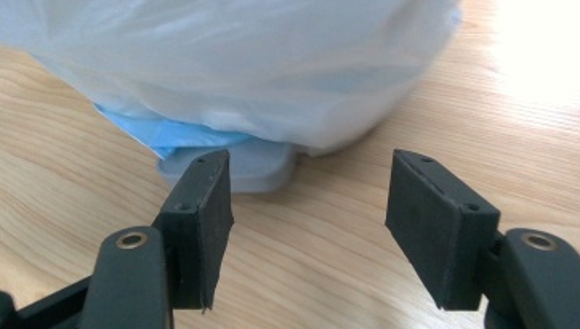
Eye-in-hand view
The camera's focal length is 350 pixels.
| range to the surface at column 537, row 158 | 17 cm. |
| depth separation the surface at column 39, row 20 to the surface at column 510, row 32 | 15 cm. |
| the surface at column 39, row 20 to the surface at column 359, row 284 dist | 14 cm. |
